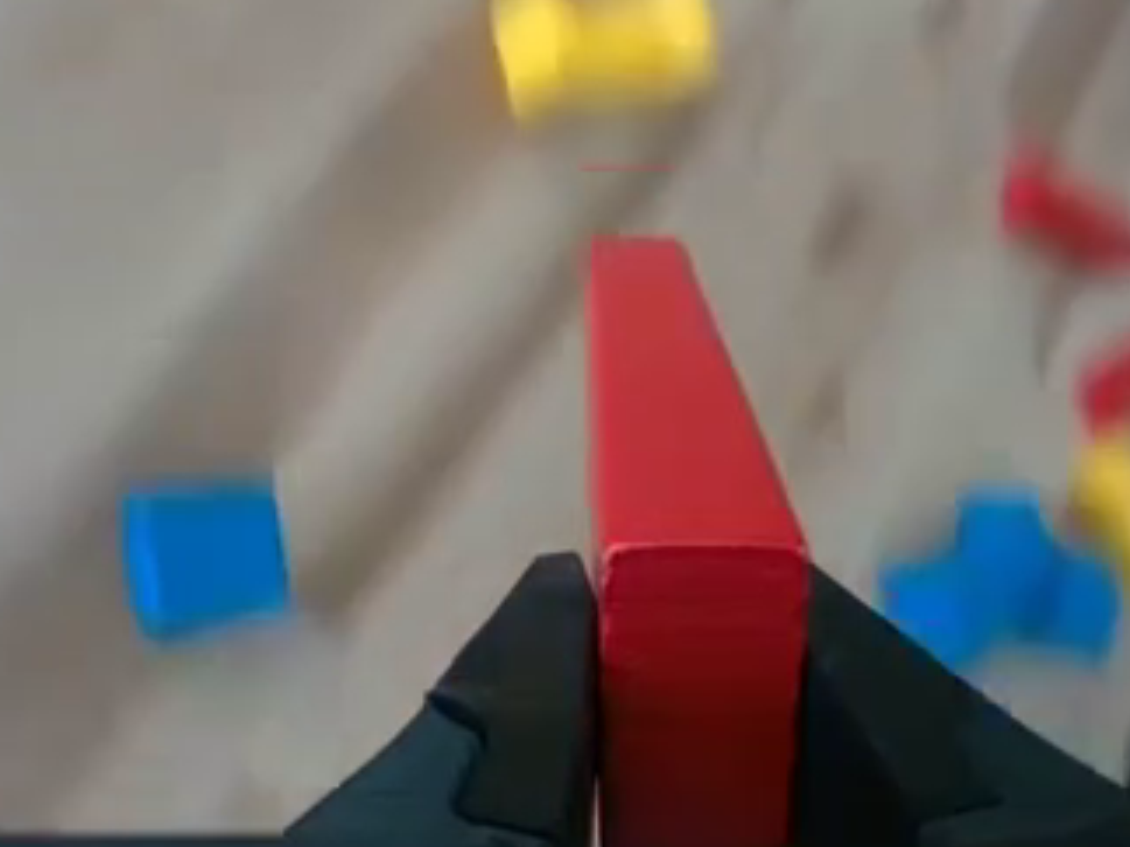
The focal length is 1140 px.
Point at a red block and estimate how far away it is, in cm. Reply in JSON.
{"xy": [697, 544], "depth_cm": 8.1}
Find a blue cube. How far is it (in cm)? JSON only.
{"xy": [201, 530], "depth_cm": 27.0}
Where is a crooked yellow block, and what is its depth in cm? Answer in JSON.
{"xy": [1117, 502], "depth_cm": 46.9}
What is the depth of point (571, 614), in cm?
9.1
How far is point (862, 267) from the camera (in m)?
0.42
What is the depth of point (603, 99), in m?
0.37
